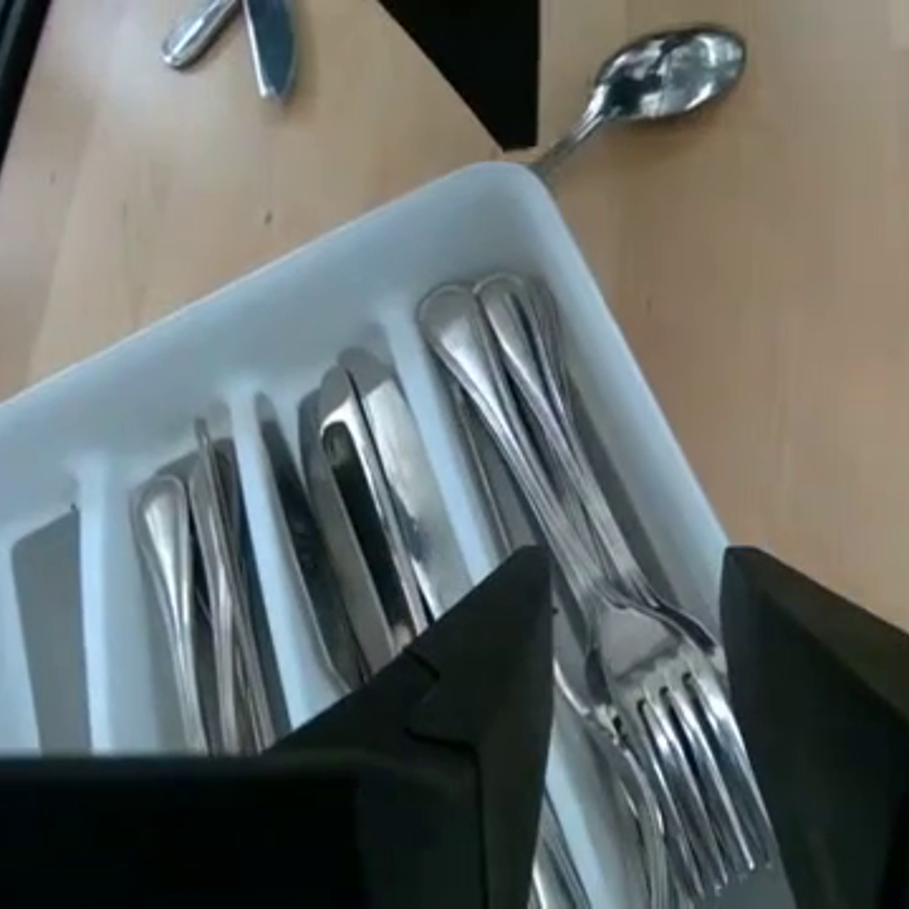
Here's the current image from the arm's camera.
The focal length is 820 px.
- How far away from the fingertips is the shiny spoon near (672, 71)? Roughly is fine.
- The separation between the fingertips and the shiny spoon near (672, 71) measures 24 cm.
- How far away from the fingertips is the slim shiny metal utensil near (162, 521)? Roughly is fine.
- The gap from the gripper tips to the slim shiny metal utensil near (162, 521) is around 22 cm.
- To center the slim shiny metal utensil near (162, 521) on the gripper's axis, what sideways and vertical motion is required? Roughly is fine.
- To line the gripper up with the slim shiny metal utensil near (162, 521) in its own frame, it should move 15 cm to the left and 6 cm down.
